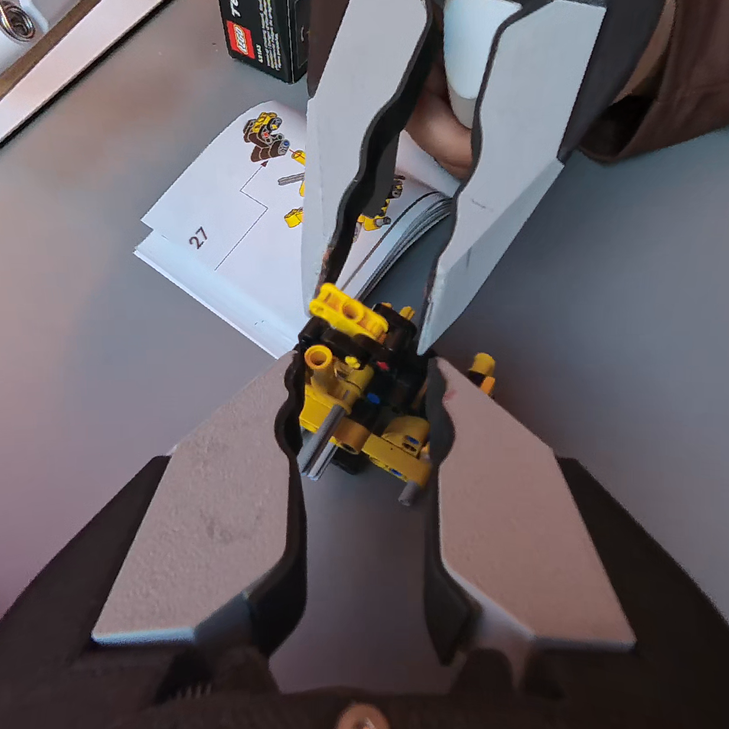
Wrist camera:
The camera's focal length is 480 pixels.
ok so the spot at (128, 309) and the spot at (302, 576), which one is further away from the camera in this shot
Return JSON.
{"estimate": "spot at (128, 309)"}
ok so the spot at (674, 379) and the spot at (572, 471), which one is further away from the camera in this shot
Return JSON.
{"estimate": "spot at (674, 379)"}
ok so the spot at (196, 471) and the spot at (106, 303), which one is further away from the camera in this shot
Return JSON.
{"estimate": "spot at (106, 303)"}
